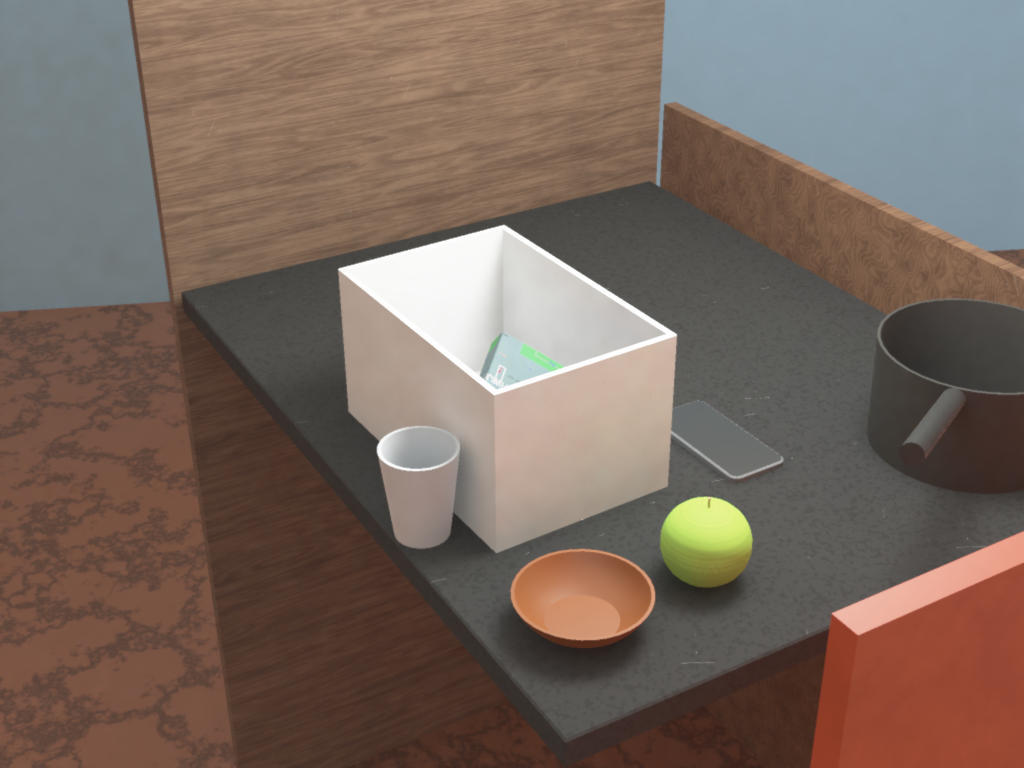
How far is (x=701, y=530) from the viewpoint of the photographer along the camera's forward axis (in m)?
1.221

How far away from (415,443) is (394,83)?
2.138 feet

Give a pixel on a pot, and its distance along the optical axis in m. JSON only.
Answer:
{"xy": [961, 359], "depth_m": 1.527}

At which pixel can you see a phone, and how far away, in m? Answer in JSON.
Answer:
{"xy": [721, 443], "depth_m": 1.452}

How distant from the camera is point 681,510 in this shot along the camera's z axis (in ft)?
4.084

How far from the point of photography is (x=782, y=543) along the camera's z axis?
4.323 feet

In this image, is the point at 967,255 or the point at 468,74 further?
the point at 468,74

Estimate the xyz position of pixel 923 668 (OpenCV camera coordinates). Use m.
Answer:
(0.223, 0.154, 0.766)

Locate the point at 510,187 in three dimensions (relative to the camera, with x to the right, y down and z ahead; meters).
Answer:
(-0.002, -0.273, 1.966)

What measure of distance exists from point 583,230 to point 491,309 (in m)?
0.409

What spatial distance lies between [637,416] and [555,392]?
0.110 meters

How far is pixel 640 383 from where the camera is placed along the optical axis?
131.5 centimetres

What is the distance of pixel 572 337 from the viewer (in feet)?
4.804

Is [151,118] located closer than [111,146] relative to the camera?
Yes

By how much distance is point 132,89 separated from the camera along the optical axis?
11.378 ft

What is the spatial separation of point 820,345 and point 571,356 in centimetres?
34.4

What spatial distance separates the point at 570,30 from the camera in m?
1.903

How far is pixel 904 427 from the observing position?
1395 mm

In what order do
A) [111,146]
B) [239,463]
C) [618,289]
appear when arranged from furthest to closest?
[111,146]
[239,463]
[618,289]
